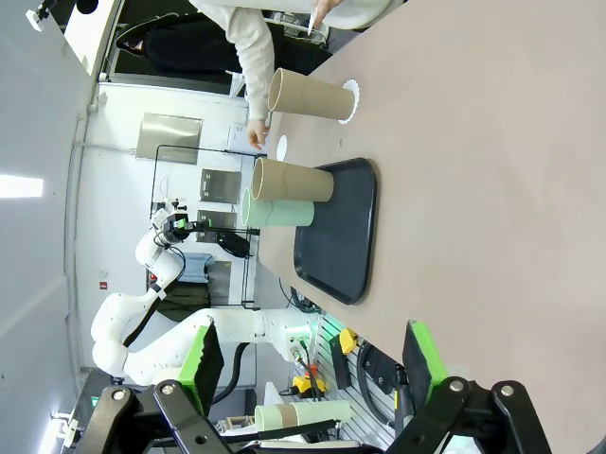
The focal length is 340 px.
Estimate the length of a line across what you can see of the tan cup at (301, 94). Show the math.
True size: about 17.6 cm
Edges: (269, 89), (357, 103)
Size in the image = sqrt((357 - 269)^2 + (103 - 89)^2) = 89 px
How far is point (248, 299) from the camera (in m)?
4.631
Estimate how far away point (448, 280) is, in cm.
40.0
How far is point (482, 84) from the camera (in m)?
0.349
